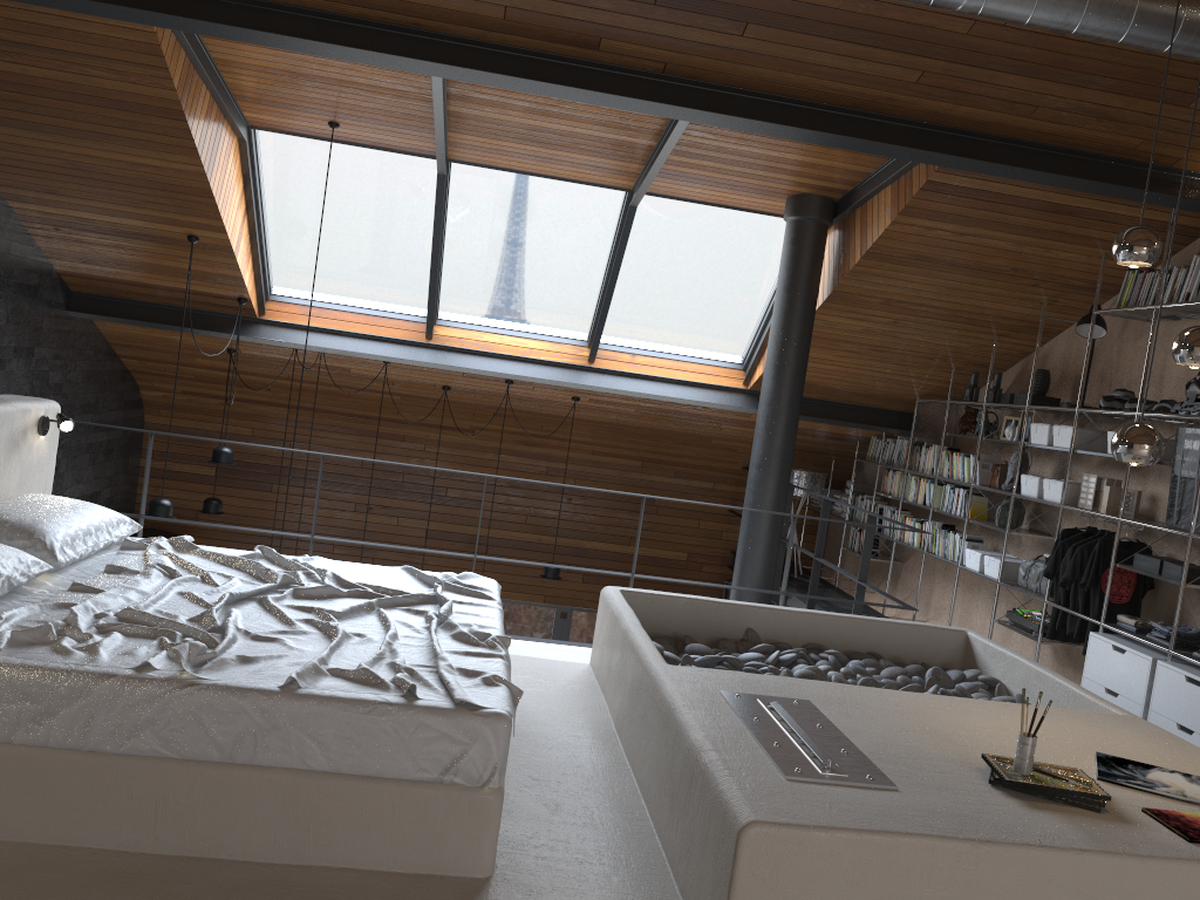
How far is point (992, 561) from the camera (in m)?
7.120
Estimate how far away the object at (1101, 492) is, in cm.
607.4
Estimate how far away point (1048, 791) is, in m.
2.829
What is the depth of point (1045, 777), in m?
2.820
